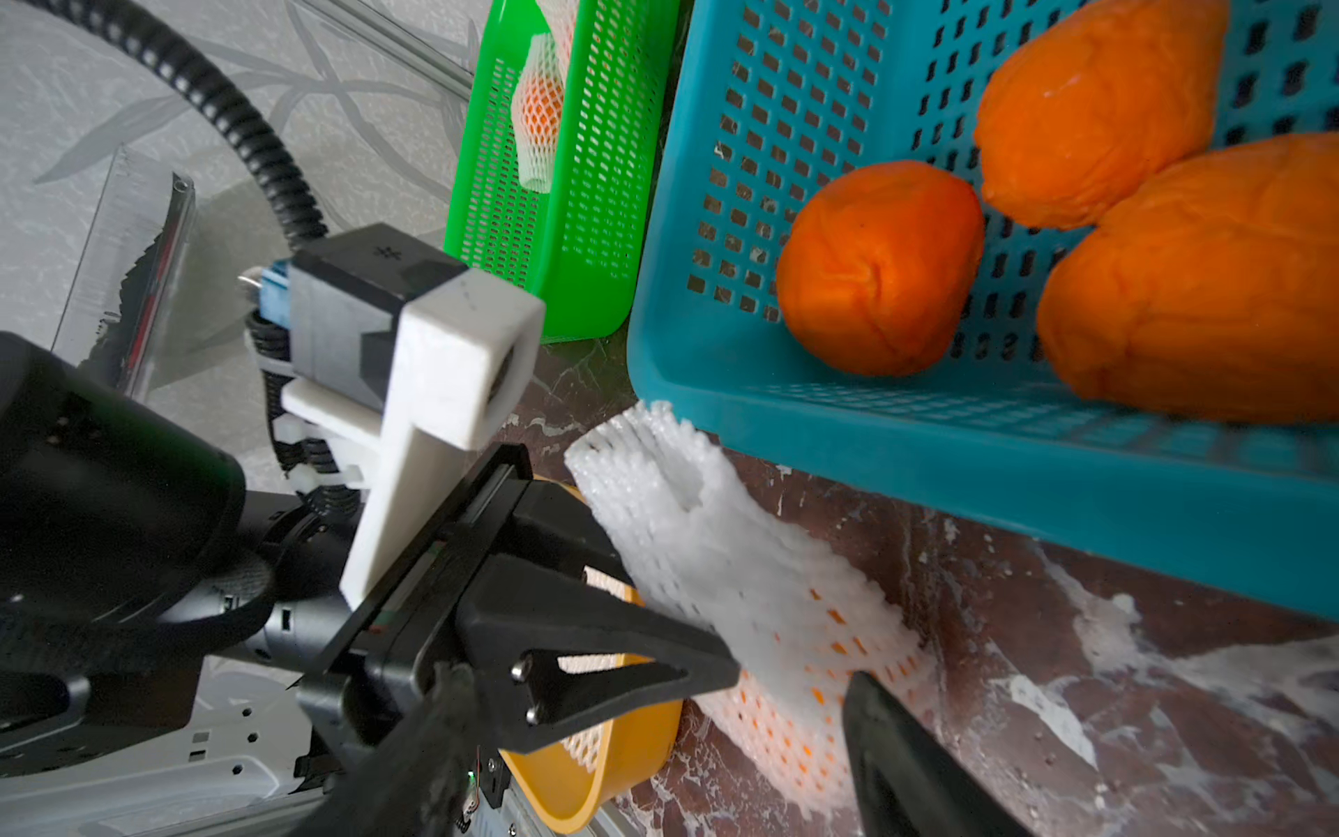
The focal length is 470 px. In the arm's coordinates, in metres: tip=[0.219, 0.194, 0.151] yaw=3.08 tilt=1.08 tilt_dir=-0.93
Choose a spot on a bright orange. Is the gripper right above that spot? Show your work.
Bright orange: pixel (1188, 315)
Going straight down, the gripper lands at: (800, 661)
Error right in the picture ≈ 0.083 m
Error up in the picture ≈ 0.073 m
Picture right, in the arm's axes = (cos(yaw), sin(yaw)) = (cos(3.08), sin(3.08)) = (-0.998, 0.062)
Picture up, in the arm's axes = (-sin(yaw), cos(yaw)) = (-0.062, -0.998)
Move = error right × picture right + error up × picture up = 0.083 × (-0.998, 0.062) + 0.073 × (-0.062, -0.998) = (-0.087, -0.068) m
Target = tip + move = (0.219, 0.194) + (-0.087, -0.068) = (0.132, 0.126) m
Length of the move = √((-0.087)² + (-0.068)²) = 0.110 m
Lined up (within 0.02 m)? 0.110 ≥ 0.02, so no
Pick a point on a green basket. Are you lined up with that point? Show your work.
Green basket: pixel (560, 242)
Going straight down, the gripper lands at: (800, 661)
Error right in the picture ≈ -0.157 m
Error up in the picture ≈ 0.205 m
Picture right, in the arm's axes = (cos(yaw), sin(yaw)) = (cos(3.08), sin(3.08)) = (-0.998, 0.062)
Picture up, in the arm's axes = (-sin(yaw), cos(yaw)) = (-0.062, -0.998)
Move = error right × picture right + error up × picture up = -0.157 × (-0.998, 0.062) + 0.205 × (-0.062, -0.998) = (0.144, -0.214) m
Target = tip + move = (0.219, 0.194) + (0.144, -0.214) = (0.363, -0.020) m
Length of the move = √(0.144² + (-0.214)²) = 0.258 m
Lined up (within 0.02 m)? 0.258 ≥ 0.02, so no
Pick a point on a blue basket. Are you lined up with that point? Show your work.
Blue basket: pixel (820, 88)
Going straight down, the gripper lands at: (800, 661)
Error right in the picture ≈ -0.002 m
Error up in the picture ≈ 0.218 m
Picture right, in the arm's axes = (cos(yaw), sin(yaw)) = (cos(3.08), sin(3.08)) = (-0.998, 0.062)
Picture up, in the arm's axes = (-sin(yaw), cos(yaw)) = (-0.062, -0.998)
Move = error right × picture right + error up × picture up = -0.002 × (-0.998, 0.062) + 0.218 × (-0.062, -0.998) = (-0.012, -0.218) m
Target = tip + move = (0.219, 0.194) + (-0.012, -0.218) = (0.207, -0.024) m
Length of the move = √((-0.012)² + (-0.218)²) = 0.218 m
Lined up (within 0.02 m)? 0.218 ≥ 0.02, so no
